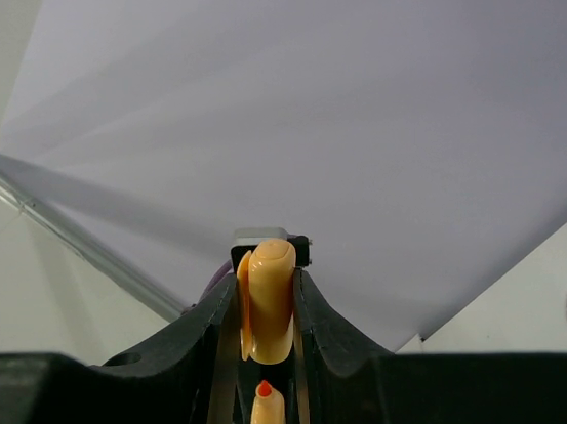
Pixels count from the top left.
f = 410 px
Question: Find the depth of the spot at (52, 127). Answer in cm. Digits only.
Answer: 77.4

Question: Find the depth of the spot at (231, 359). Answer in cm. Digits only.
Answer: 11.8

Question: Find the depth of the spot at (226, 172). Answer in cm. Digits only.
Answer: 72.8

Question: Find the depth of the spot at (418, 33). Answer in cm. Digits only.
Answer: 58.7

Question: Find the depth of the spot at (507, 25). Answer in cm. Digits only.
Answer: 56.1

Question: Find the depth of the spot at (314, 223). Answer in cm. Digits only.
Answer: 72.7

